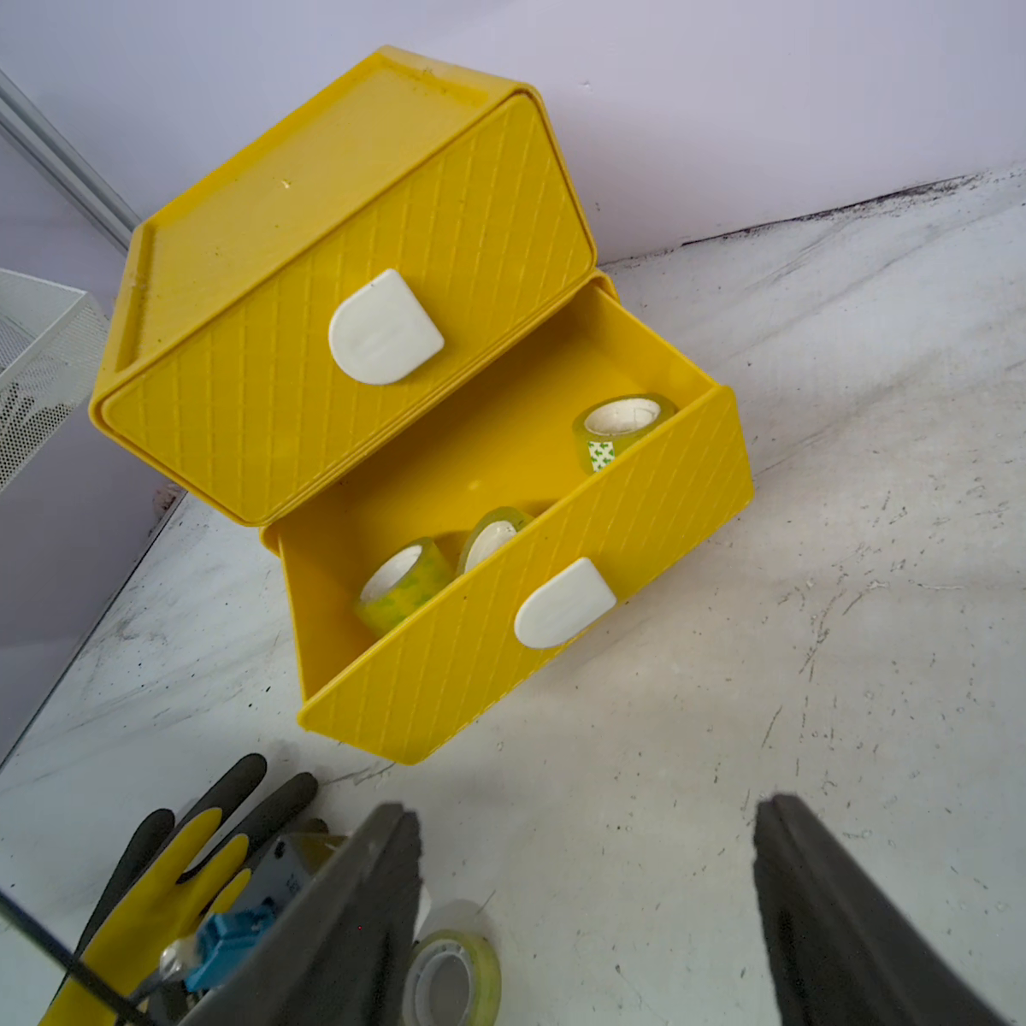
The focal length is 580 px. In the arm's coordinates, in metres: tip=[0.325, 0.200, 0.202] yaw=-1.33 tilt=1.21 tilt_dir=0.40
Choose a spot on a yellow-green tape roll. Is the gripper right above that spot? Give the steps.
Yellow-green tape roll: pixel (416, 571)
Where the gripper would land: (768, 952)
Error right in the image ≈ -0.109 m
Error up in the image ≈ 0.121 m
Image right, in the arm's axes = (cos(yaw), sin(yaw)) = (cos(-1.33), sin(-1.33)) = (0.238, -0.971)
Image up, in the arm's axes = (-sin(yaw), cos(yaw)) = (0.971, 0.238)
Move = error right · image right + error up · image up = -0.109 · (0.238, -0.971) + 0.121 · (0.971, 0.238) = (0.092, 0.135) m
New position = tip + move = (0.325, 0.200) + (0.092, 0.135) = (0.417, 0.335) m
Length of the move = √(0.092² + 0.135²) = 0.163 m
Lined up (within 0.02 m)? 0.163 ≥ 0.02, so no
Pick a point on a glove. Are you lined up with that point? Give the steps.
Glove: pixel (155, 903)
Where the gripper would land: (768, 952)
Error right in the image ≈ -0.312 m
Error up in the image ≈ 0.025 m
Image right, in the arm's axes = (cos(yaw), sin(yaw)) = (cos(-1.33), sin(-1.33)) = (0.238, -0.971)
Image up, in the arm's axes = (-sin(yaw), cos(yaw)) = (0.971, 0.238)
Move = error right · image right + error up · image up = -0.312 · (0.238, -0.971) + 0.025 · (0.971, 0.238) = (-0.050, 0.309) m
New position = tip + move = (0.325, 0.200) + (-0.050, 0.309) = (0.275, 0.509) m
Length of the move = √((-0.050)² + 0.309²) = 0.313 m
Lined up (within 0.02 m)? 0.313 ≥ 0.02, so no
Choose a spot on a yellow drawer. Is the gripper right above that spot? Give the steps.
Yellow drawer: pixel (411, 176)
Where the gripper would land: (768, 952)
Error right in the image ≈ -0.048 m
Error up in the image ≈ 0.188 m
Image right, in the arm's axes = (cos(yaw), sin(yaw)) = (cos(-1.33), sin(-1.33)) = (0.238, -0.971)
Image up, in the arm's axes = (-sin(yaw), cos(yaw)) = (0.971, 0.238)
Move = error right · image right + error up · image up = -0.048 · (0.238, -0.971) + 0.188 · (0.971, 0.238) = (0.171, 0.091) m
New position = tip + move = (0.325, 0.200) + (0.171, 0.091) = (0.496, 0.291) m
Length of the move = √(0.171² + 0.091²) = 0.194 m
Lined up (within 0.02 m)? 0.194 ≥ 0.02, so no
